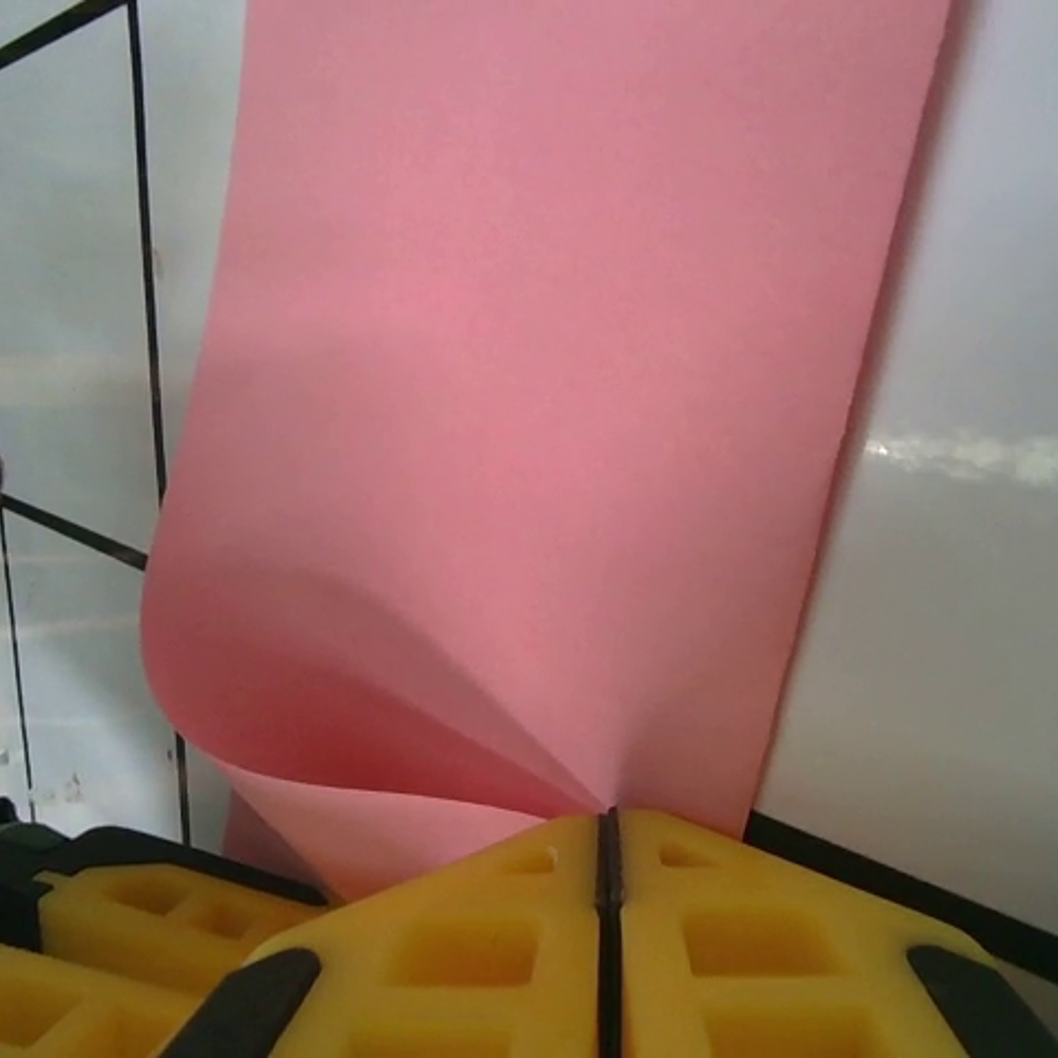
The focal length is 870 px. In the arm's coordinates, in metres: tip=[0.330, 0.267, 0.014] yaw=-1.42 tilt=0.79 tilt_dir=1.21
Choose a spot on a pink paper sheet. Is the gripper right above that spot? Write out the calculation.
Pink paper sheet: at (552, 270)
Where the gripper would land: (630, 848)
Gap right in the picture ≈ -0.008 m
Gap up in the picture ≈ 0.063 m
Picture right, in the arm's axes = (cos(yaw), sin(yaw)) = (cos(-1.42), sin(-1.42)) = (0.150, -0.989)
Picture up, in the arm's axes = (-sin(yaw), cos(yaw)) = (0.989, 0.150)
Move = gap right · picture right + gap up · picture up = -0.008 · (0.150, -0.989) + 0.063 · (0.989, 0.150) = (0.061, 0.017) m
Goal = tip + move = (0.330, 0.267) + (0.061, 0.017) = (0.391, 0.284) m
Distance to move = √(0.061² + 0.017²) = 0.063 m
Lined up (within 0.02 m)? 0.063 ≥ 0.02, so no
